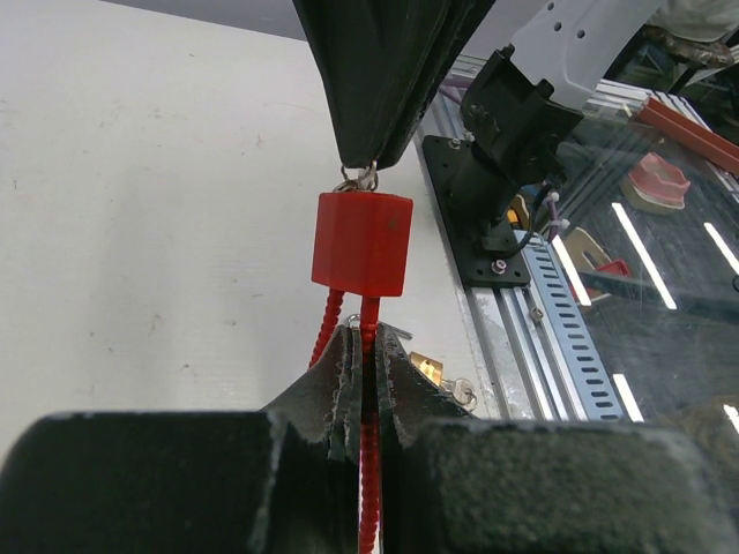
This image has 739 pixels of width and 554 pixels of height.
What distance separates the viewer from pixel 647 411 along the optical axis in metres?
0.381

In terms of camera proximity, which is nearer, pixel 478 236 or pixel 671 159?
pixel 478 236

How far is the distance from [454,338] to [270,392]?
0.498 ft

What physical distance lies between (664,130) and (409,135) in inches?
29.03

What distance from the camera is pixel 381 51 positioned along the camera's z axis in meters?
0.124

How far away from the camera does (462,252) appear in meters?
0.414

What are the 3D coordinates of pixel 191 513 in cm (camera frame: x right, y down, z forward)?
(-1.2, 1.6, 3.0)

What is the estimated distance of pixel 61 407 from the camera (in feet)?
0.856

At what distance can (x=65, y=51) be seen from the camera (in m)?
0.429

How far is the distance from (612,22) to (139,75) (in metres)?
0.415

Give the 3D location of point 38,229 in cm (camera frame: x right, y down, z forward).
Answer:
(-23.6, -3.7, 31.9)

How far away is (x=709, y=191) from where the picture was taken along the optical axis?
0.634 m

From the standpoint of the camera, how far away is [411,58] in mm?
121

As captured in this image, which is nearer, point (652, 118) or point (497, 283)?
point (497, 283)

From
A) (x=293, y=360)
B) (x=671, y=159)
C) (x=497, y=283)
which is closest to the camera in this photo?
(x=293, y=360)

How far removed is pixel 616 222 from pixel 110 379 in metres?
0.529

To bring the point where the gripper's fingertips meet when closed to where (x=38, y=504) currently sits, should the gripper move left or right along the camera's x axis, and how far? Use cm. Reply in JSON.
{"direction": "left", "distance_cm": 2.3}

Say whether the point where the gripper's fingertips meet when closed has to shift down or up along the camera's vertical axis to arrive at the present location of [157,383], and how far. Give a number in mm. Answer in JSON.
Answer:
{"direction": "down", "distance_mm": 46}

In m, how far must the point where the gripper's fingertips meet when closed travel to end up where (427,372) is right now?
0.188

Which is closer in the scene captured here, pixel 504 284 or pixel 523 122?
pixel 523 122

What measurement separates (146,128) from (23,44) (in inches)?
5.93

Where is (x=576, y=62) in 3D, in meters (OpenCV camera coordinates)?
(0.146, -0.155, 0.317)

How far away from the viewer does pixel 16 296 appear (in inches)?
11.40

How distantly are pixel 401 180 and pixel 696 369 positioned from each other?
0.338 metres

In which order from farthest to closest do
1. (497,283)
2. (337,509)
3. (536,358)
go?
(497,283)
(536,358)
(337,509)

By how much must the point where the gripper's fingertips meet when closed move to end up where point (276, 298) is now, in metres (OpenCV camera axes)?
(-0.071, -0.005, 0.192)

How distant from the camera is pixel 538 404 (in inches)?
14.05
